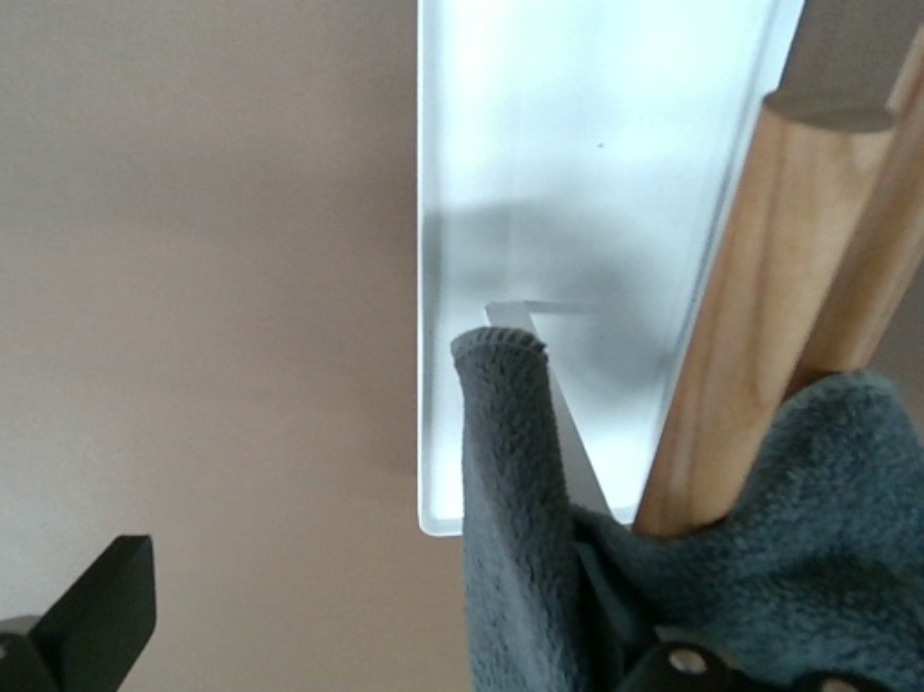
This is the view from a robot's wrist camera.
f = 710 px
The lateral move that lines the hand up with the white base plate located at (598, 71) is 2.7in right.
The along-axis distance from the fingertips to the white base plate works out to 2.5in.
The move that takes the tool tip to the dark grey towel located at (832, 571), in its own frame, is 3.3in right, 0.8in up and 1.6in back.
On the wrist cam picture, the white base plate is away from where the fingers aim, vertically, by 5.2in up.
